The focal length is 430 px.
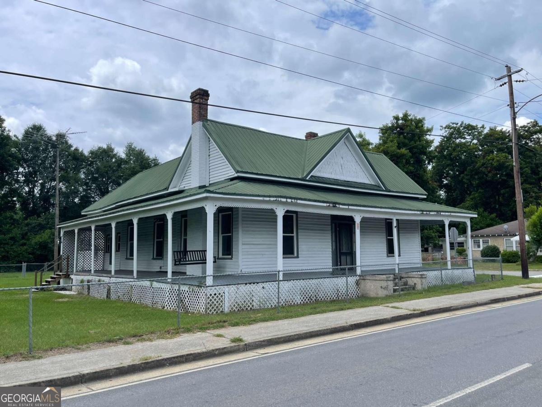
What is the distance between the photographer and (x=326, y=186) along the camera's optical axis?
19.5 meters

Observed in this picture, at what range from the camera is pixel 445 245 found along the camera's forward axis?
5588cm

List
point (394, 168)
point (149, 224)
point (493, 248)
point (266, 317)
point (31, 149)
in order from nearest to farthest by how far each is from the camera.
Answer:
point (266, 317), point (149, 224), point (394, 168), point (493, 248), point (31, 149)

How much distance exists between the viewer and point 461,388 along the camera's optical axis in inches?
226

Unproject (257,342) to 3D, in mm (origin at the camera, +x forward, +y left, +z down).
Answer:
(8828, 271, 2814)

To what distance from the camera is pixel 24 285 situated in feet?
84.3

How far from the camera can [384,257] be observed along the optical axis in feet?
70.4

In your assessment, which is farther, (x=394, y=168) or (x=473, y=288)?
(x=394, y=168)

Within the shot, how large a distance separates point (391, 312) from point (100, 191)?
5741 cm

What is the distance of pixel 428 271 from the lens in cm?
1980

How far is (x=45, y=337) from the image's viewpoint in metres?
9.44

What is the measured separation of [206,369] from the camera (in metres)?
7.22

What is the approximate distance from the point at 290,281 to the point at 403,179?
13879mm

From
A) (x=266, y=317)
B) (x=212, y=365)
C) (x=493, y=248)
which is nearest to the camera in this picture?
(x=212, y=365)

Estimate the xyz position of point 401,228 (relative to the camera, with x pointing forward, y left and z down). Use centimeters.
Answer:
(2292, -688, 130)

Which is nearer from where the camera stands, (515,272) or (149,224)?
(149,224)

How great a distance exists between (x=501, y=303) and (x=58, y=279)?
68.6ft

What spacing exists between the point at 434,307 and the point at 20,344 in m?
11.2

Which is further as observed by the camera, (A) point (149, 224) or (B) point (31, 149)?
(B) point (31, 149)

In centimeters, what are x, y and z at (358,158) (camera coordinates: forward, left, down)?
(2206, -444, -231)

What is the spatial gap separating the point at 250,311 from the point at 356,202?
6.92 meters

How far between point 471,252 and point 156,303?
1701 cm

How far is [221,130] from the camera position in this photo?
63.2 feet
